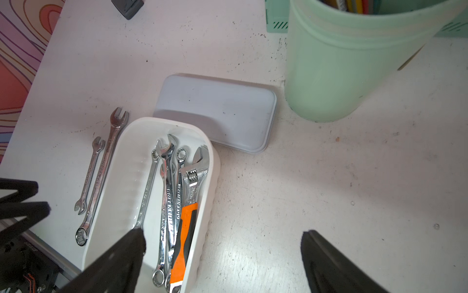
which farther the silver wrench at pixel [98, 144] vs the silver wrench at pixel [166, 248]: the silver wrench at pixel [98, 144]
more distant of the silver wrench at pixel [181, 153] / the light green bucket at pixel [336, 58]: the silver wrench
